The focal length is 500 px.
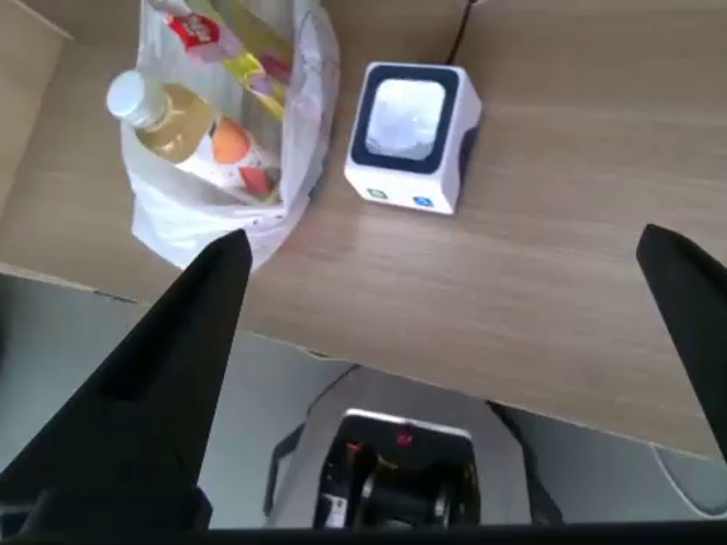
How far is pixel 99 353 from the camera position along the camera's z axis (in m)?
1.545

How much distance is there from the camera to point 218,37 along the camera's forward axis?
0.402m

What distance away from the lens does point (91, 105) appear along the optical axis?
67.3 centimetres

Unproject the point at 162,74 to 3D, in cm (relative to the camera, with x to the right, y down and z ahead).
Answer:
(-22.3, -22.1, 57.0)

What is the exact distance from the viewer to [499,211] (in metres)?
0.423

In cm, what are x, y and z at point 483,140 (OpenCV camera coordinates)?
(11.1, -12.2, 44.6)

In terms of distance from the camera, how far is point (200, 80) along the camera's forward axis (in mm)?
563

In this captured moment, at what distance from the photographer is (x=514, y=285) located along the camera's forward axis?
402mm

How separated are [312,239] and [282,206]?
43mm

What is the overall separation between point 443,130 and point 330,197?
0.140m

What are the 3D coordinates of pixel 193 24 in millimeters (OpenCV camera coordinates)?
(-131, -192, 392)

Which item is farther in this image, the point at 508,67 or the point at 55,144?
the point at 55,144

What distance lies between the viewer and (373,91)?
42.9cm

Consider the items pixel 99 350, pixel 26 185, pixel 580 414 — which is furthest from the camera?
pixel 99 350

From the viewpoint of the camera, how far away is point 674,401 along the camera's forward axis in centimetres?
33.7

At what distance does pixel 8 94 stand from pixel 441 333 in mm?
666

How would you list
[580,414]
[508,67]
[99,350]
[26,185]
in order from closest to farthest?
[580,414] → [508,67] → [26,185] → [99,350]

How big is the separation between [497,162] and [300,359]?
934 mm

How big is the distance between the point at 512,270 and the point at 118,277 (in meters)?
0.427

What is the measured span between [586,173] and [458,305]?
0.155 meters

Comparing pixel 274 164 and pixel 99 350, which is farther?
pixel 99 350

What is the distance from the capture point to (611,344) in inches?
14.28

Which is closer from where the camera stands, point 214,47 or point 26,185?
point 214,47
